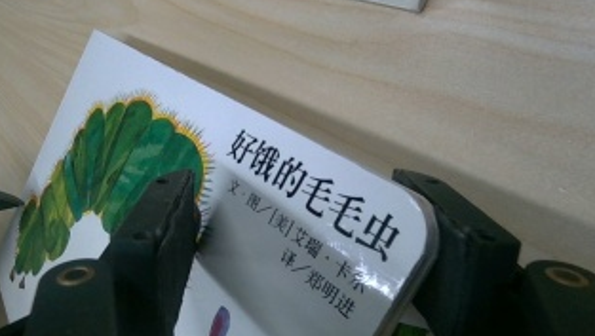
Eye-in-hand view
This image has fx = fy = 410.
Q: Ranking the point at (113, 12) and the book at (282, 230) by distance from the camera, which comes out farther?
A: The point at (113, 12)
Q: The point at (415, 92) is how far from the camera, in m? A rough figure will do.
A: 0.12 m
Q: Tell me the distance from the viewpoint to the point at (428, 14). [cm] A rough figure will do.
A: 12 cm
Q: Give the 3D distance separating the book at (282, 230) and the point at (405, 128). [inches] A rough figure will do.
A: 2 in
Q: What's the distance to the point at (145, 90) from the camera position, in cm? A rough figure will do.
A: 15 cm
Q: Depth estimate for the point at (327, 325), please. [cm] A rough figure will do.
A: 8 cm
